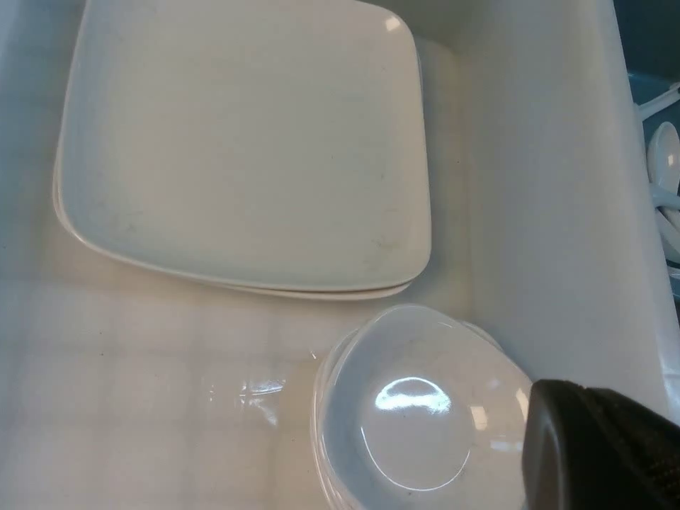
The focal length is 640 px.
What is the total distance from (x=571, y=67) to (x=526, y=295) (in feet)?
0.48

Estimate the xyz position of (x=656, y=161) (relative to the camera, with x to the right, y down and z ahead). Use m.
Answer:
(0.270, -0.080, 0.551)

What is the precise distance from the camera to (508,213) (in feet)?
1.44

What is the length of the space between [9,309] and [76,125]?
11.3 centimetres

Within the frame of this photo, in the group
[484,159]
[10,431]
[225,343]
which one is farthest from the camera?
[484,159]

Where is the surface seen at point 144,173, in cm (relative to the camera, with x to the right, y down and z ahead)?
(-12.1, -5.1, 39.8)

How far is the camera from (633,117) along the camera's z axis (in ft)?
1.25

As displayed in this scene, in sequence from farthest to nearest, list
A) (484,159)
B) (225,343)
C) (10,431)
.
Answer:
(484,159), (225,343), (10,431)

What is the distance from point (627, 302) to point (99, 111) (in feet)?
1.06

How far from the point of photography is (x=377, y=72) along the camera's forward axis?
491 mm

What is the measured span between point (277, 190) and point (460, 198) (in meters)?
0.15

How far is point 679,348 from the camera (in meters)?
0.31

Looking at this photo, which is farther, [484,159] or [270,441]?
[484,159]

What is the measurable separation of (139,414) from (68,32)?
27.1 centimetres

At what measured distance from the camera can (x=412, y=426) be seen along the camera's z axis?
0.37 meters

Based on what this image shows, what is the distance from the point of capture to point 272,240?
0.41 metres

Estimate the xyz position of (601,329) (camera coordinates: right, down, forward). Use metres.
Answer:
(0.139, 0.040, 0.342)

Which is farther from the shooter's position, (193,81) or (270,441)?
(193,81)

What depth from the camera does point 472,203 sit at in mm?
486

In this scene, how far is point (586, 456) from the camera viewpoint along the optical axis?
88 millimetres

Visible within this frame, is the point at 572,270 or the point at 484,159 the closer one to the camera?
the point at 572,270

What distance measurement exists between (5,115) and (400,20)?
29.0cm

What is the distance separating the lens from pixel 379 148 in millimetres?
467
